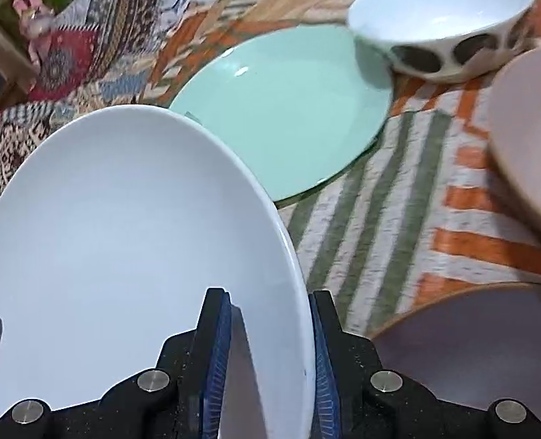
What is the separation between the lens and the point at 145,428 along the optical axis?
0.219 feet

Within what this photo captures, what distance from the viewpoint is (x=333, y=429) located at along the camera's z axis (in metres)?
0.07

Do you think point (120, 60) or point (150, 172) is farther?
point (120, 60)

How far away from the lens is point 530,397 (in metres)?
0.14

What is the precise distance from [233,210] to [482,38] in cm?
18.3

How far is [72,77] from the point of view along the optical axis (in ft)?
2.61

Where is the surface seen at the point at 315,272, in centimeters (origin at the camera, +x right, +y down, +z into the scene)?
(2.5, 2.9, 22.6)

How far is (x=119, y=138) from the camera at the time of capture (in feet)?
0.51

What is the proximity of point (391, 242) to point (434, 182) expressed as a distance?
0.04 m

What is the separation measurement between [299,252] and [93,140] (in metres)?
0.13

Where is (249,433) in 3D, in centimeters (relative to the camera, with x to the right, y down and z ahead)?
(-0.6, 6.0, 10.5)

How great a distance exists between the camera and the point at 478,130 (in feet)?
0.70

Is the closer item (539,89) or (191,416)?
(191,416)

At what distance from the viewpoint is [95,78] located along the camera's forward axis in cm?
75.7

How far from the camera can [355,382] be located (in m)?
0.08

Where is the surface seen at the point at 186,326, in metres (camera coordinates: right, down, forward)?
(-0.029, 0.038, 0.140)

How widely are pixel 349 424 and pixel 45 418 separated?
5.8 centimetres

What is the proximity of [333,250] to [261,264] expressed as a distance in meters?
0.12

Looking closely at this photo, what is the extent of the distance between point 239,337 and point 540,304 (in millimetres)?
139

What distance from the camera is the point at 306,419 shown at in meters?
0.09

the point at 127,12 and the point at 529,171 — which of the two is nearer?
the point at 529,171

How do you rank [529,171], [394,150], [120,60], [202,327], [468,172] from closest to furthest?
1. [202,327]
2. [529,171]
3. [468,172]
4. [394,150]
5. [120,60]

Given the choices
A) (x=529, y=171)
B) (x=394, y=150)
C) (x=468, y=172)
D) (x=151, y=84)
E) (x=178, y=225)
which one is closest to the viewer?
(x=178, y=225)
